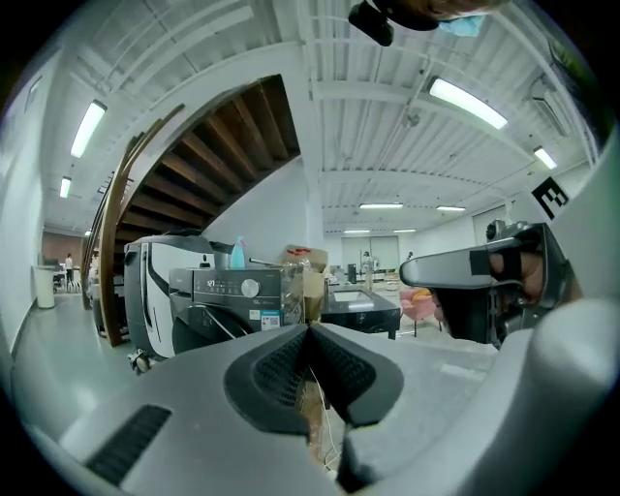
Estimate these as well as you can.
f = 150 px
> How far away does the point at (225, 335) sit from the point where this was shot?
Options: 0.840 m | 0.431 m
0.431 m
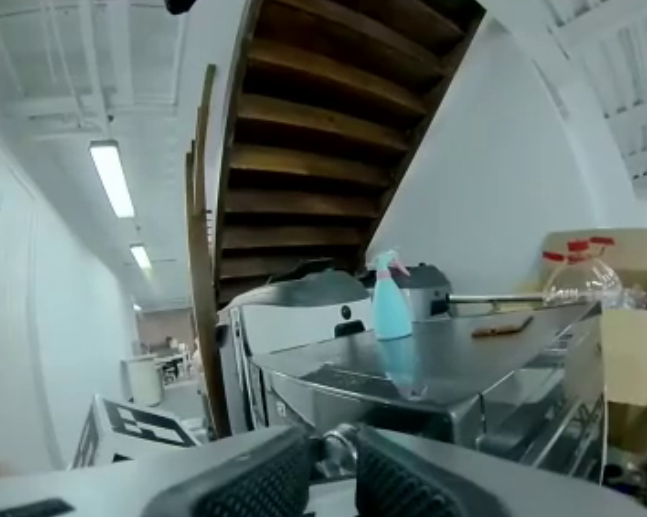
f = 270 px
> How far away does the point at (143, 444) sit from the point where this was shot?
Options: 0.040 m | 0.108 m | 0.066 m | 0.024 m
0.108 m
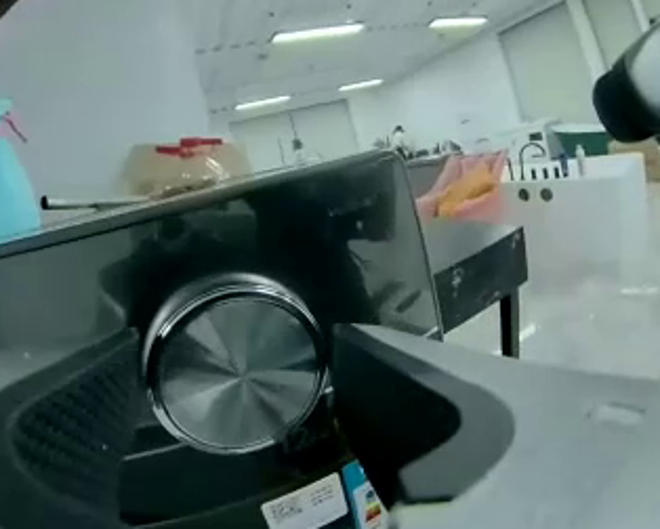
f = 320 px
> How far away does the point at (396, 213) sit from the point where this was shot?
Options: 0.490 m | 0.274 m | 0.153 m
0.153 m
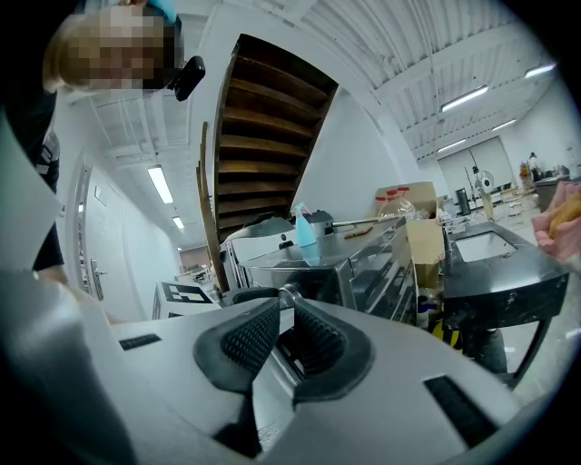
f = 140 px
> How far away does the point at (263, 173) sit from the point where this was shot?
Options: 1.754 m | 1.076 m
1.754 m
